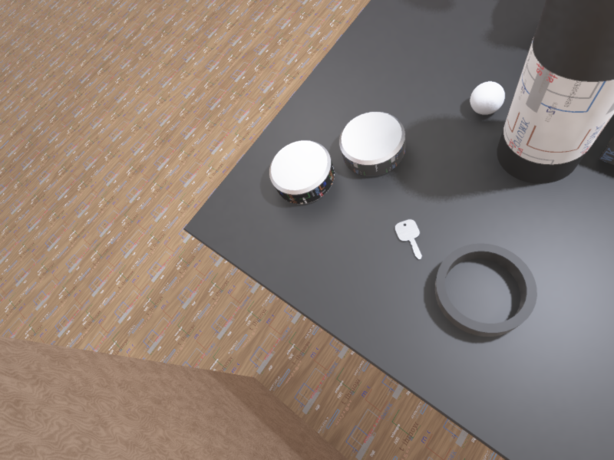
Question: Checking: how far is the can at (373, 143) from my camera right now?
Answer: 46.8 cm

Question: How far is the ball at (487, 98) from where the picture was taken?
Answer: 45.3 cm

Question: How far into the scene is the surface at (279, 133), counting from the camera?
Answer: 56.2 cm

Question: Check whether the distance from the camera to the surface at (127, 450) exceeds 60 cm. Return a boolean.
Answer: False

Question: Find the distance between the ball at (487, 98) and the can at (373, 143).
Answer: 14.9 cm

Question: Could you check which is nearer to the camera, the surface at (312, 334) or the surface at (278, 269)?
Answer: The surface at (278, 269)

